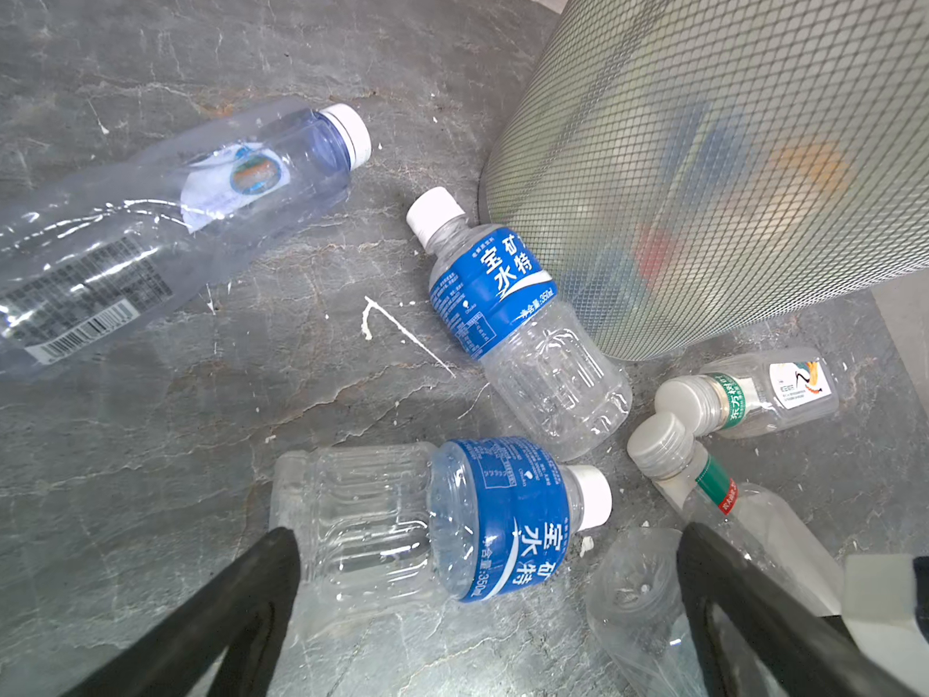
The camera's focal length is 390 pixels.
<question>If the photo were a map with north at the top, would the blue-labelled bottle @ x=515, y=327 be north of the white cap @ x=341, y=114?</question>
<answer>no</answer>
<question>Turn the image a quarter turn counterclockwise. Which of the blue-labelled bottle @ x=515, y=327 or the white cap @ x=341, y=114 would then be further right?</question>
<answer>the blue-labelled bottle</answer>
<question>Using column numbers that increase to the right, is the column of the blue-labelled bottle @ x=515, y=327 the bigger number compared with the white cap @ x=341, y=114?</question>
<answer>yes</answer>
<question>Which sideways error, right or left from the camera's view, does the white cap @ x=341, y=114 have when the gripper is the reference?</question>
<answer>left</answer>
